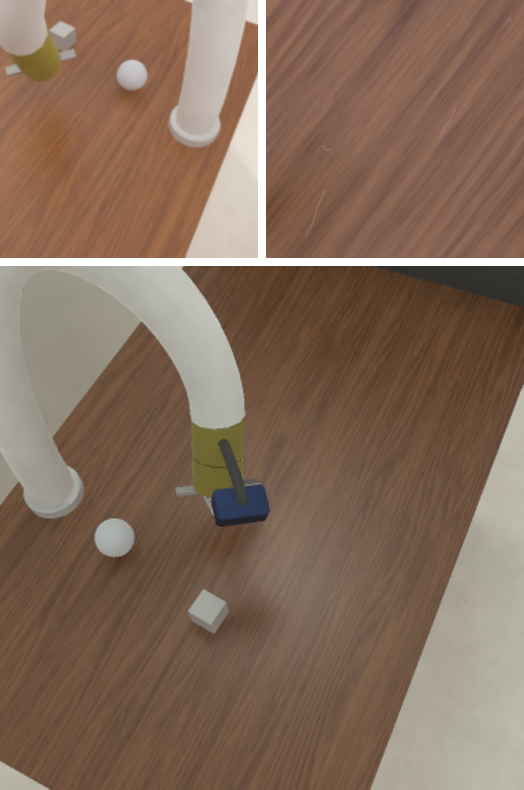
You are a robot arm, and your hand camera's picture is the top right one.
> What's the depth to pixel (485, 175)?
Approx. 7.8in.
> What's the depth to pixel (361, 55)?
Approx. 6.7in.
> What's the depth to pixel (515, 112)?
Approx. 7.9in.
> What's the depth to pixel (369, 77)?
Approx. 6.8in.
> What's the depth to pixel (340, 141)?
Approx. 6.8in.
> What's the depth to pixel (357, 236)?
Approx. 7.1in.
